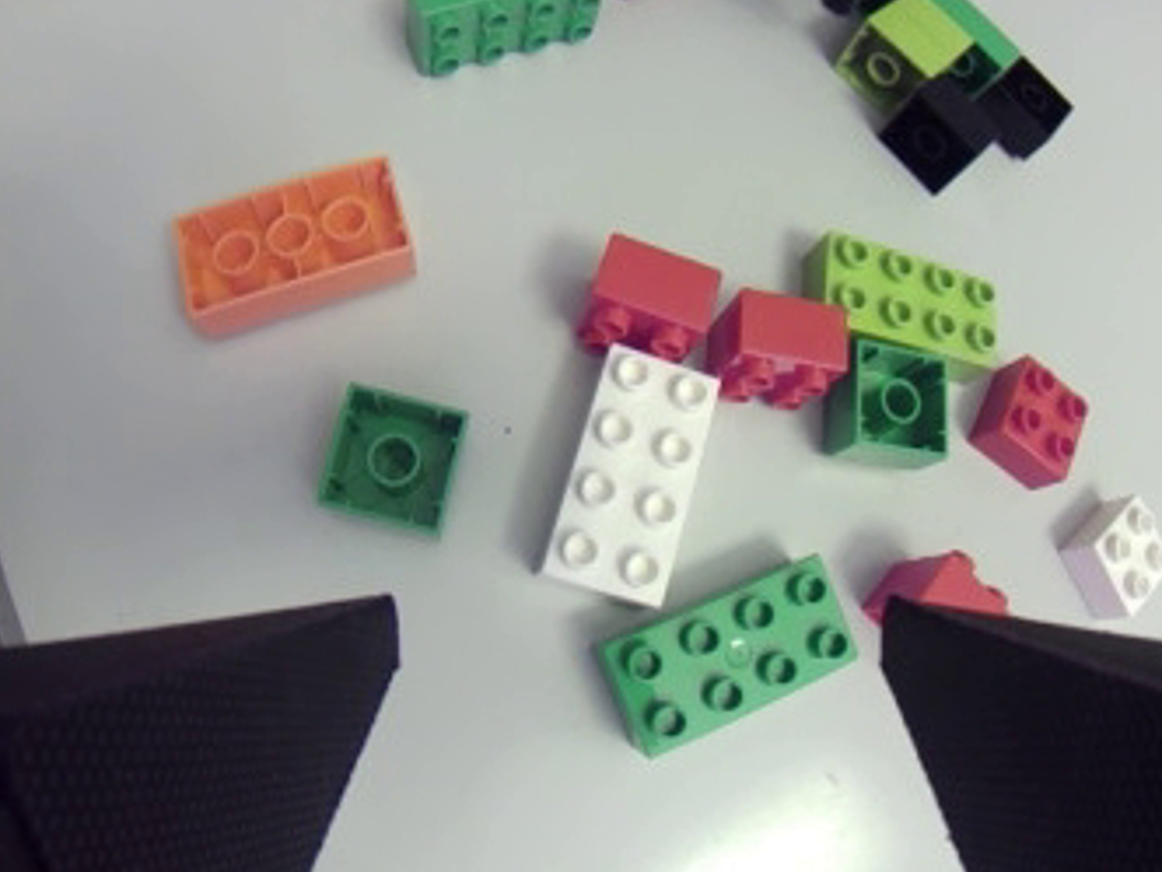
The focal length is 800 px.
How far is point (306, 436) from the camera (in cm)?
20.2
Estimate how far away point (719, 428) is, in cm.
23.1
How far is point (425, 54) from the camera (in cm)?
22.7
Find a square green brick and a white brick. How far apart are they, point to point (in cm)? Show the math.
Square green brick: pixel (390, 464), depth: about 19.3 cm
White brick: pixel (617, 537), depth: about 19.6 cm
Difference across the image: about 6.0 cm
Depth difference = 19.6 - 19.3 = 0.3 cm
Distance = sqrt(difference across the image^2 + depth difference^2) = sqrt(6.0^2 + 0.3^2) = 6.0 cm
